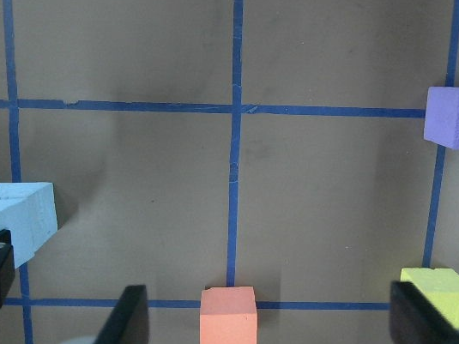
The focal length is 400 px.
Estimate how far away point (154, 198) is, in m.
0.46
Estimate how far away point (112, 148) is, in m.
0.45
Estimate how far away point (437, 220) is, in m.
0.47
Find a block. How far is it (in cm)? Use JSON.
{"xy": [228, 307], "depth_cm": 44.0}
